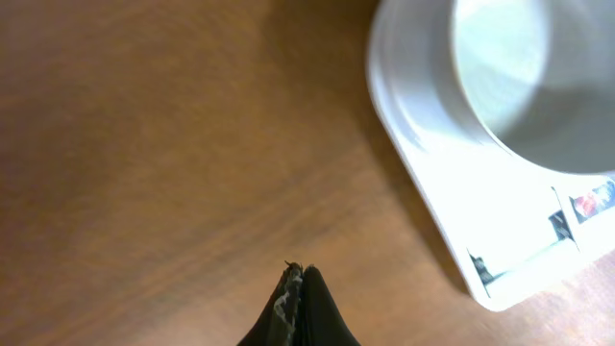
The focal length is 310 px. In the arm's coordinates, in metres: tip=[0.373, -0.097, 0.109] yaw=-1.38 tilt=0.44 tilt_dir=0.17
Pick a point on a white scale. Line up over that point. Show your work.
White scale: at (526, 231)
Going straight down, the gripper lands at: (304, 220)
Gap right in the image ≈ 0.144 m
Gap up in the image ≈ -0.003 m
Image right, in the arm's axes = (cos(yaw), sin(yaw)) = (cos(-1.38), sin(-1.38)) = (0.190, -0.982)
Image up, in the arm's axes = (-sin(yaw), cos(yaw)) = (0.982, 0.190)
Move = gap right × image right + gap up × image up = 0.144 × (0.190, -0.982) + (-0.003) × (0.982, 0.190) = (0.024, -0.142) m
Goal = tip + move = (0.373, -0.097) + (0.024, -0.142) = (0.397, -0.239) m
Length of the move = √(0.024² + (-0.142)²) = 0.144 m
Lined up already (within 0.02 m)? 0.144 ≥ 0.02, so no
